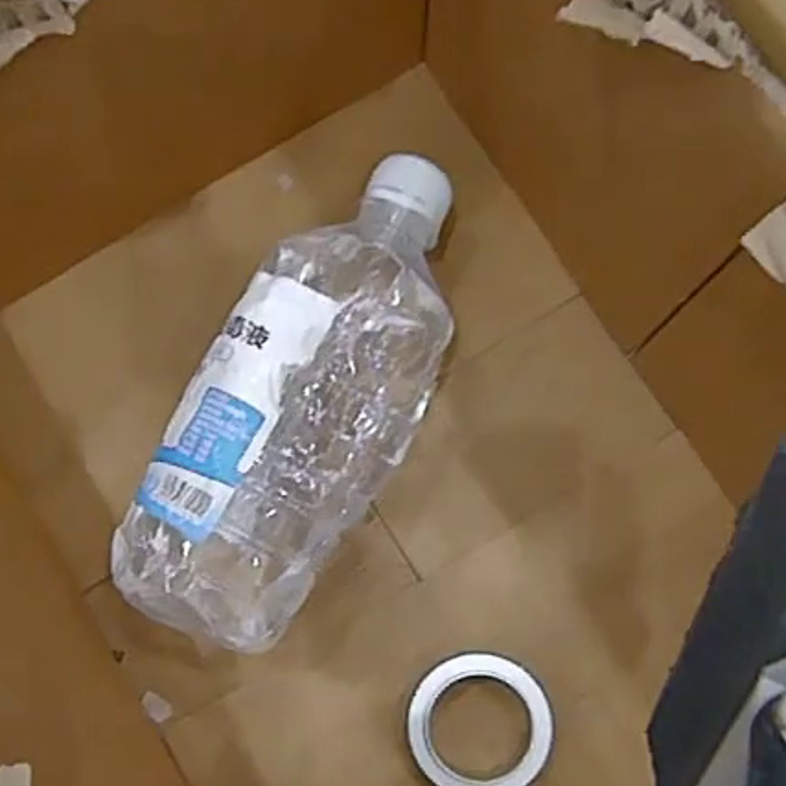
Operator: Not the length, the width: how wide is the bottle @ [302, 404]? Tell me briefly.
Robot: In reality, the bottle @ [302, 404] is 76 mm wide.
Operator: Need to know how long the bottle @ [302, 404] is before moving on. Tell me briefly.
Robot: Tip to tip, the bottle @ [302, 404] measures about 177 mm.
